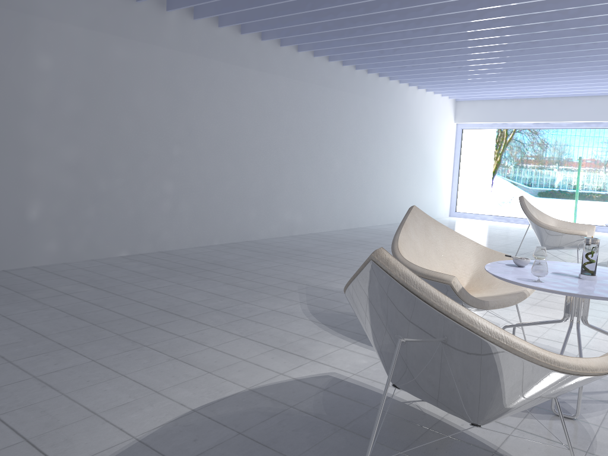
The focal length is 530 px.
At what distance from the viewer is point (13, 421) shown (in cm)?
193

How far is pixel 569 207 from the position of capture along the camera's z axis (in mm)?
11473

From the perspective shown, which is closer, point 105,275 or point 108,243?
point 105,275

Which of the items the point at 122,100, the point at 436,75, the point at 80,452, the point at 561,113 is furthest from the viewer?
the point at 561,113

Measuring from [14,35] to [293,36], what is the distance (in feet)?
9.78

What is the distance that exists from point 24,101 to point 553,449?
444 cm

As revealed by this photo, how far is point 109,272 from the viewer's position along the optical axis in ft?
14.6

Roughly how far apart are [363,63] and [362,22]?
6.76 ft

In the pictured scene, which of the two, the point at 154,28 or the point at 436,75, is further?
the point at 436,75

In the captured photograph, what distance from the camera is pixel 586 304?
2.41 metres

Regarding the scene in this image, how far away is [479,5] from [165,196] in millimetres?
3569

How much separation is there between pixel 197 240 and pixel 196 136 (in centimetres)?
115

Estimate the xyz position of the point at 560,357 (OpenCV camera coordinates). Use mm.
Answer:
(691, 348, 1421)

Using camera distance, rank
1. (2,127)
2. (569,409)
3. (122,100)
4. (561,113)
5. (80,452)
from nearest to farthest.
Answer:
(80,452), (569,409), (2,127), (122,100), (561,113)

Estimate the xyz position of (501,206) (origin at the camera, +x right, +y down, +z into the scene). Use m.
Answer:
(4.64, -0.51, 12.38)

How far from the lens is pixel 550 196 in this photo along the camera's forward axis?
38.4 ft

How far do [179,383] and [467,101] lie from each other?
1002 cm

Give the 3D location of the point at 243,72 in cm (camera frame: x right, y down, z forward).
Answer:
(-72, -184, 623)

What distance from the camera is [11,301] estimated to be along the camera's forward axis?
11.3 ft

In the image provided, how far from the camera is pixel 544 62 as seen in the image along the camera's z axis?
703cm

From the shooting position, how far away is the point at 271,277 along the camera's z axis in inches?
180

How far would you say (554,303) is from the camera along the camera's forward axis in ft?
13.5

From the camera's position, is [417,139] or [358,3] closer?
[358,3]
